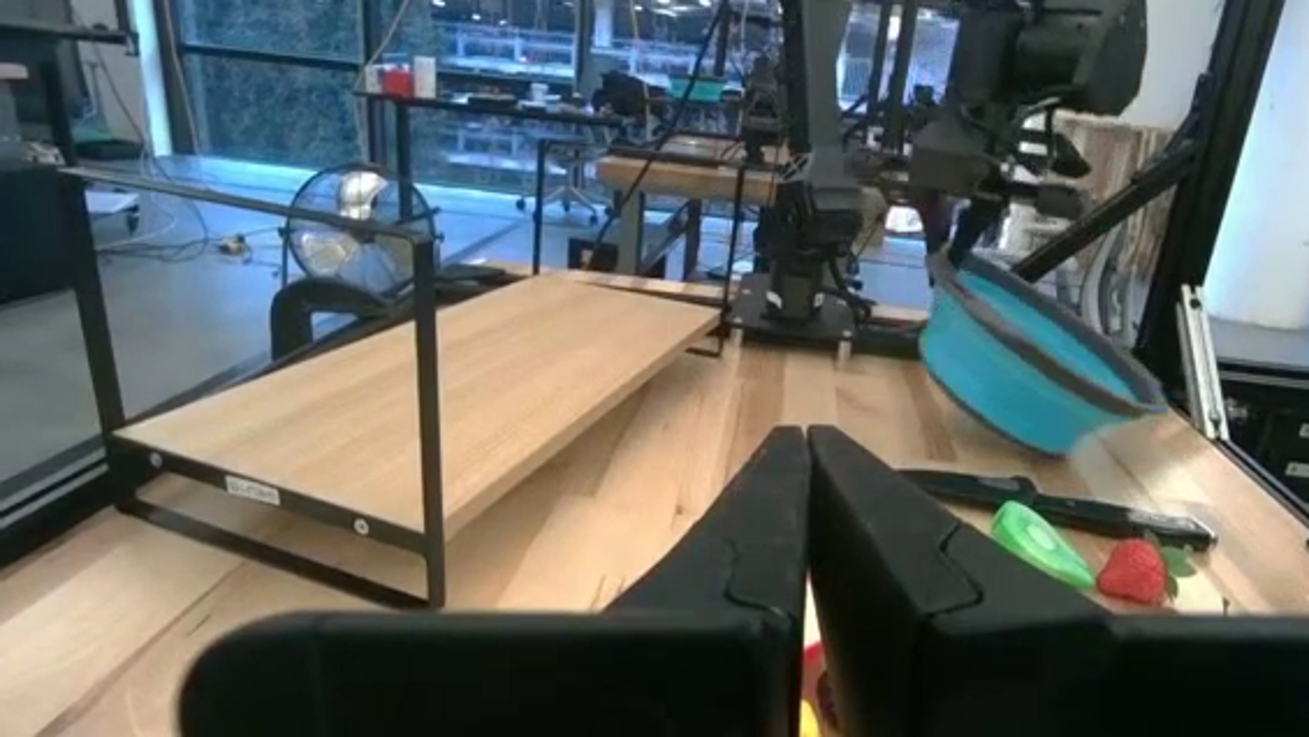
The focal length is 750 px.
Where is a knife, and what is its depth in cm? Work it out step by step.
Location: (1099, 517)
Endpoints: (905, 470), (1214, 541)
Size in pixels = √((1214 − 905)² + (541 − 470)²) = 317 px
Real size ≈ 19.6 cm
Depth = focal length × real size ÷ size in pixels = 750 × 19.6 ÷ 317 = 46.4 cm
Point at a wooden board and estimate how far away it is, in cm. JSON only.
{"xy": [552, 344], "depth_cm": 57.8}
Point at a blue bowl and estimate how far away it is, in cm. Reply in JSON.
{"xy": [1015, 358], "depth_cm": 52.7}
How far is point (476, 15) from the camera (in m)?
3.75
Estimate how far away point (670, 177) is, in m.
2.10
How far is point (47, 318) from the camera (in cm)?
270.9
